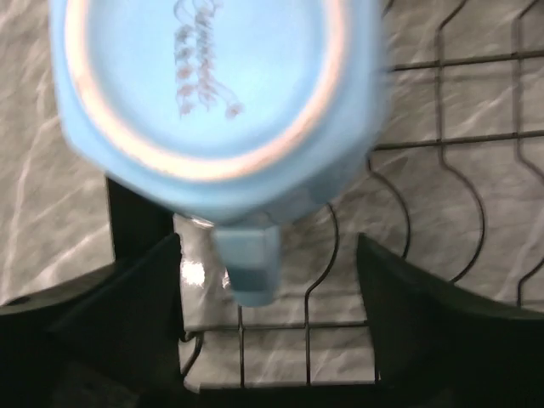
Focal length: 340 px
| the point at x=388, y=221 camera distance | 18.8 cm |
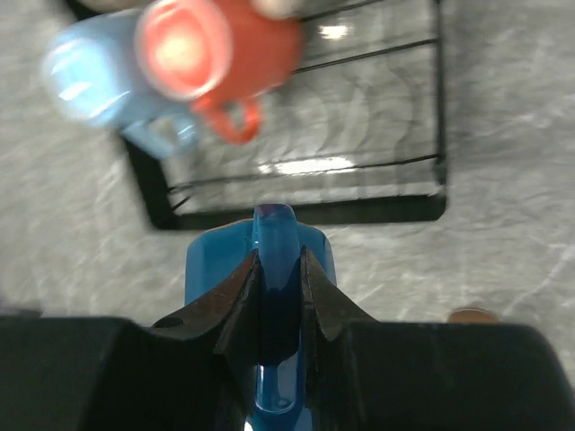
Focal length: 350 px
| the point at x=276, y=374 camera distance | 12.5 cm |
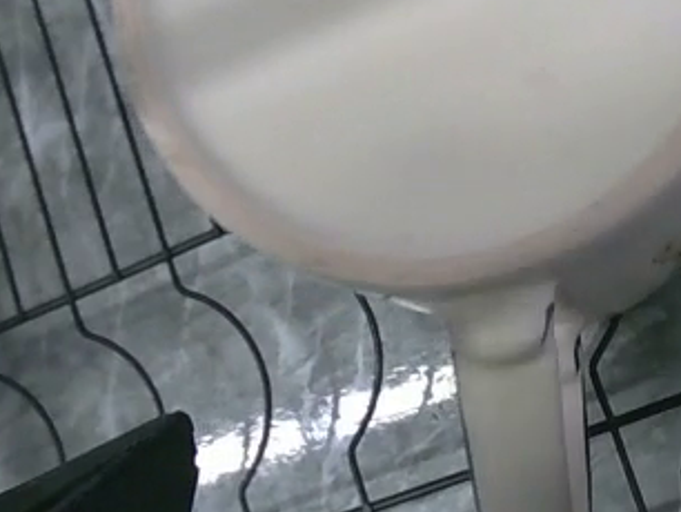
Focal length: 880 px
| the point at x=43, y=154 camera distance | 31.7 cm |
